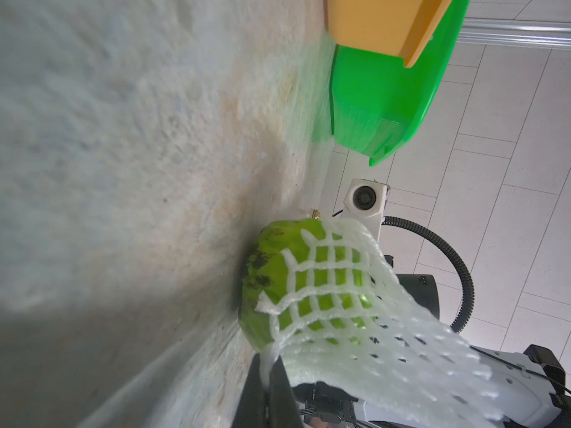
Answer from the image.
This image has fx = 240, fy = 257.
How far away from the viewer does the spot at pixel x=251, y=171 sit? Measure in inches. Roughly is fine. 4
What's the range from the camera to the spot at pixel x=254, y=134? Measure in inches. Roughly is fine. 4
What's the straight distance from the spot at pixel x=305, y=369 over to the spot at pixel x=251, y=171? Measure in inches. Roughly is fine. 3
